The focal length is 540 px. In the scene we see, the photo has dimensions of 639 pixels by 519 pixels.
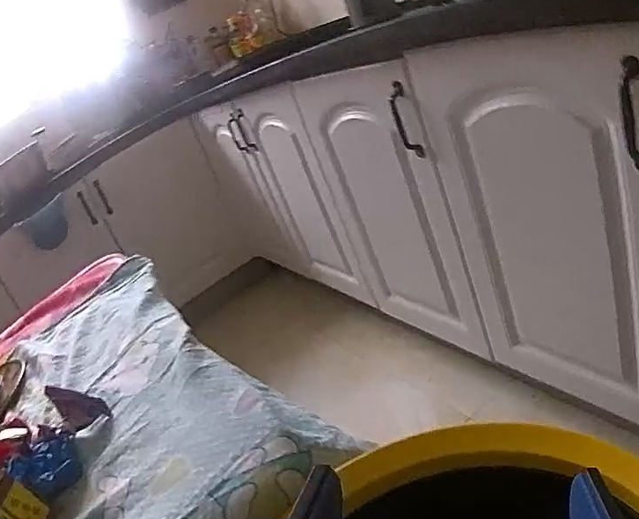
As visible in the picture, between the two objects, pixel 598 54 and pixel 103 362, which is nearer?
pixel 598 54

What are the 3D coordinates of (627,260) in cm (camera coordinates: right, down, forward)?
(36.4, -0.8, 57.3)

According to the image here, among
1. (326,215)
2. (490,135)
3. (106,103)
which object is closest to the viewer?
(490,135)

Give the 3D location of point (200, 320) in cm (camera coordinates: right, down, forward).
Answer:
(-43.8, 20.8, 193.0)

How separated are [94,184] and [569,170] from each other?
1.543 m

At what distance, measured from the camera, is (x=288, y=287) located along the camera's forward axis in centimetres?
184.3

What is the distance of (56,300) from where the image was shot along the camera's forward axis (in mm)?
862

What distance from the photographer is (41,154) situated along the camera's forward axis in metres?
1.698

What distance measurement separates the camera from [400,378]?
1.190 m

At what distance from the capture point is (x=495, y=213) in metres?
0.755

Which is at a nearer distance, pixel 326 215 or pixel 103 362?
pixel 103 362

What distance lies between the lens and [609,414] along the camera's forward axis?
2.655 feet

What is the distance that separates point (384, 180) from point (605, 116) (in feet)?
1.665

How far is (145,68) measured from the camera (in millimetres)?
2140

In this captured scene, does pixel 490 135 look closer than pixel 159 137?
Yes

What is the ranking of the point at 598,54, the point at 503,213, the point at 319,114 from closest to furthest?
the point at 598,54
the point at 503,213
the point at 319,114

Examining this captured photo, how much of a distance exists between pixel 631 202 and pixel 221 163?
4.716 ft

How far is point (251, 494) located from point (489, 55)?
1.809 feet

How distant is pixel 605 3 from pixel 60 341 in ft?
2.365

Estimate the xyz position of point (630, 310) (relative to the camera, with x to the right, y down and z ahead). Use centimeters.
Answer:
(39.4, 5.7, 60.5)

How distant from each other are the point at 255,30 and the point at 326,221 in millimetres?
1075

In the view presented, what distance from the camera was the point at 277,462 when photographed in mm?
309

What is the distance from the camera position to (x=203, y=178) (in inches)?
73.72
